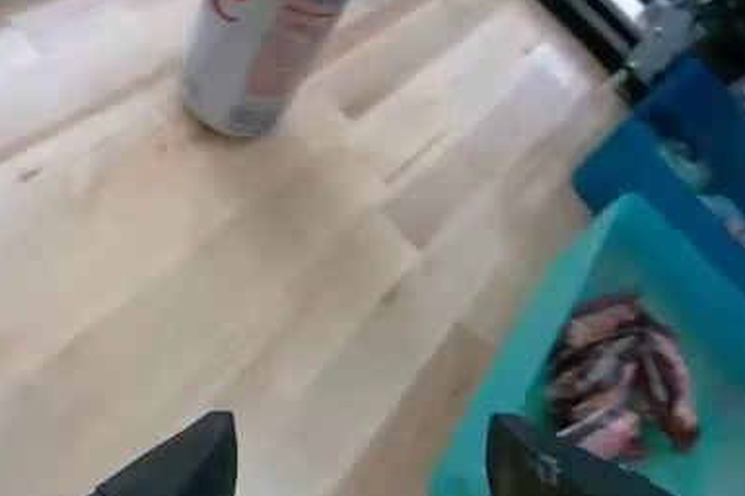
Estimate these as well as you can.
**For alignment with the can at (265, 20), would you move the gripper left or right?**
Left

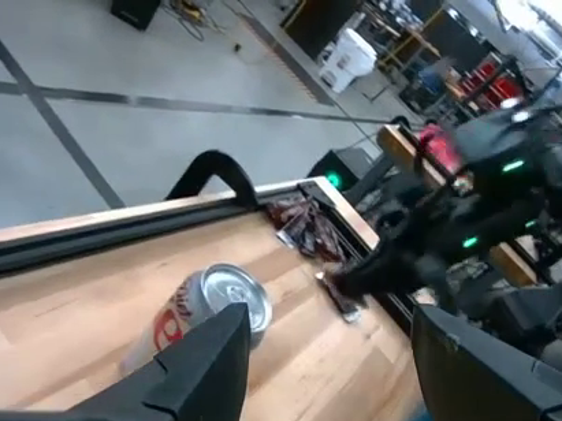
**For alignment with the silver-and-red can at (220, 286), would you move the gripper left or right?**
Left

